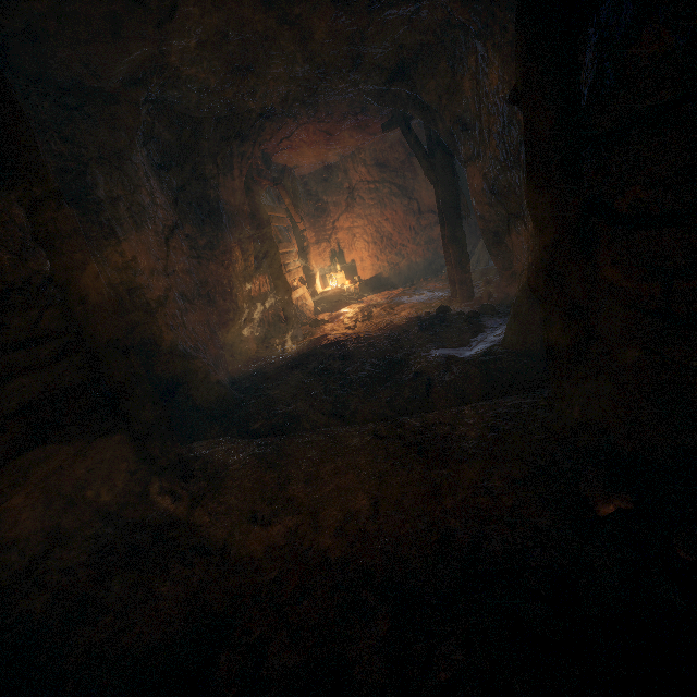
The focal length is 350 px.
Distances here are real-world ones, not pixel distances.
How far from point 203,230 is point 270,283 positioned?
3.28 m

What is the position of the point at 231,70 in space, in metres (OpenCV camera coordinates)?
(-1.64, -3.89, 4.88)

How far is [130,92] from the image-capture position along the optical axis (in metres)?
4.43

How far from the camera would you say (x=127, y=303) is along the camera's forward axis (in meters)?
4.30

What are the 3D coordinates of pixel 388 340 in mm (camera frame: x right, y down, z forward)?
(754, -155, 6609)

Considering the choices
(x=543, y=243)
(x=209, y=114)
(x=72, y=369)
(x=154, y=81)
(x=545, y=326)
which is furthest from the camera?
(x=209, y=114)

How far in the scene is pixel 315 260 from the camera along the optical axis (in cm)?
1312

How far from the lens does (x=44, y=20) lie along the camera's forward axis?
322cm

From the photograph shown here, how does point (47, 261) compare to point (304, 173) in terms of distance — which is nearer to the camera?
point (47, 261)

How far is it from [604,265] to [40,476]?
459 cm

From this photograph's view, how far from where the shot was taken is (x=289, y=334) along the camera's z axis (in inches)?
352

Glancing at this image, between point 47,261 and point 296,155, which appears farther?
point 296,155

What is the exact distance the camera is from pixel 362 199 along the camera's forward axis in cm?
1207

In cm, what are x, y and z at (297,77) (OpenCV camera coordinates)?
(-79, -423, 545)

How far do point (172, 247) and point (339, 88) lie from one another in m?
4.00

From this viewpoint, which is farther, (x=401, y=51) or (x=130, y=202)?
(x=401, y=51)

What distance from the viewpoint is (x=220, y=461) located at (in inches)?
149

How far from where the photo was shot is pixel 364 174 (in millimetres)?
11547

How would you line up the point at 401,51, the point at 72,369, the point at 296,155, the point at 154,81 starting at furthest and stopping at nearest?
the point at 296,155, the point at 401,51, the point at 154,81, the point at 72,369

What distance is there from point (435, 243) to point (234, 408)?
10.1 m

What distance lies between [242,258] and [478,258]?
877 centimetres

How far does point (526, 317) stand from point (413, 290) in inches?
249

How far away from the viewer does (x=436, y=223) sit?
40.4 feet
